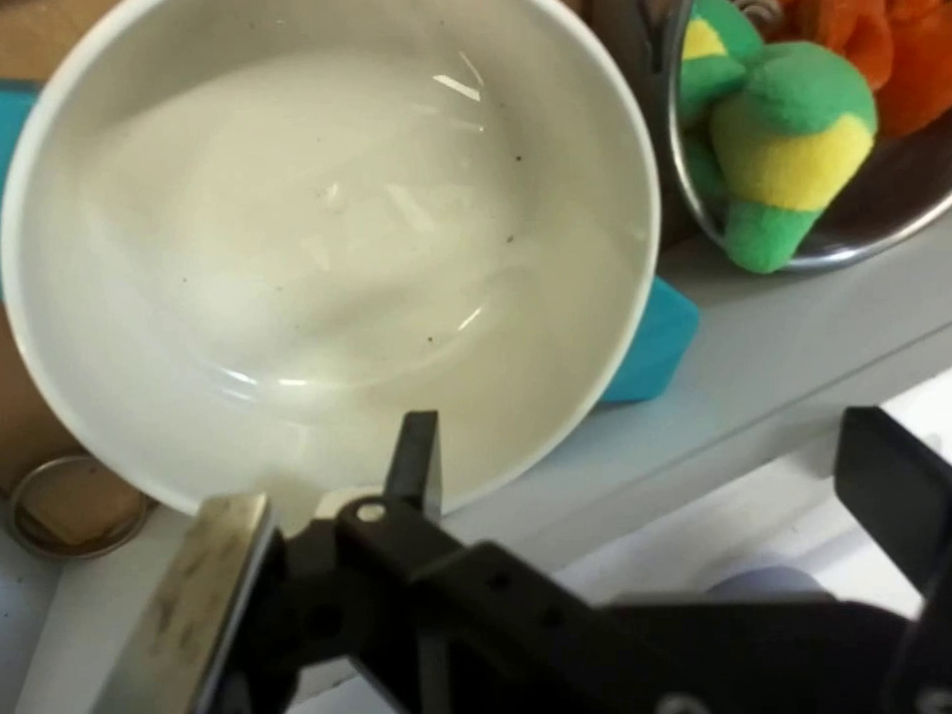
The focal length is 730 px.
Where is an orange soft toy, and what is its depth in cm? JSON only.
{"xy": [941, 70], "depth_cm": 18.8}
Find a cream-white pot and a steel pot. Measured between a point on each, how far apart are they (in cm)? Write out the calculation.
Cream-white pot: at (332, 225), depth ≈ 19.3 cm
Steel pot: at (930, 210), depth ≈ 20.4 cm
Difference in the image plane ≈ 16.4 cm
Depth difference = 20.4 - 19.3 = 1.1 cm
Straight-line distance = √(difference in the image plane² + depth difference²) = √(16.4² + 1.1²) = 16.4 cm
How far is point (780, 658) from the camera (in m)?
0.083
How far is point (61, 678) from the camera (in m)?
0.178
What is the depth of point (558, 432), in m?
0.173
